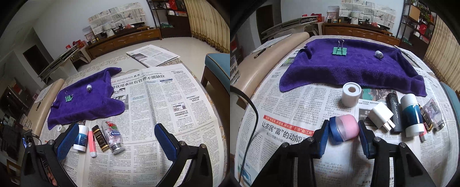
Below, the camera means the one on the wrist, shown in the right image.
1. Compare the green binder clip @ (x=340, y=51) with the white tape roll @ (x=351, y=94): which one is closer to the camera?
the white tape roll
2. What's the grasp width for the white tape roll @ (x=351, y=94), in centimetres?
2.7 centimetres
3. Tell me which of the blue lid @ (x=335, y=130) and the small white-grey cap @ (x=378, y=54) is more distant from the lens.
the small white-grey cap
